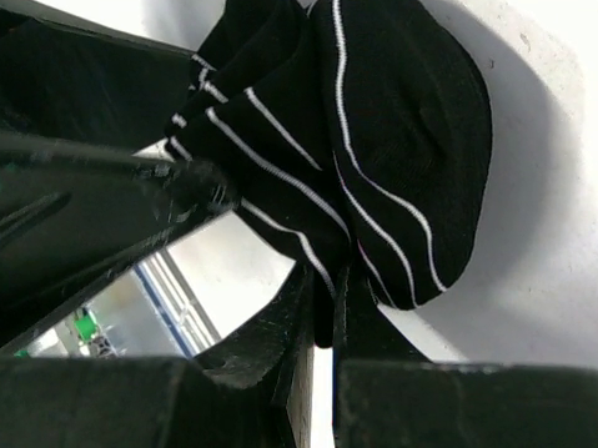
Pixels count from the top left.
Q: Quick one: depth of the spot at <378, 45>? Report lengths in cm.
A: 10.0
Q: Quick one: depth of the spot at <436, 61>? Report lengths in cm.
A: 9.2
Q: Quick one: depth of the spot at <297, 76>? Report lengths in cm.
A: 11.3
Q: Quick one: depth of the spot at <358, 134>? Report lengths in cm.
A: 10.8
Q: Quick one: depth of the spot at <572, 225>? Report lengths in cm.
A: 9.1
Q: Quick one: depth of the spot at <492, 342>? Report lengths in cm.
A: 12.4
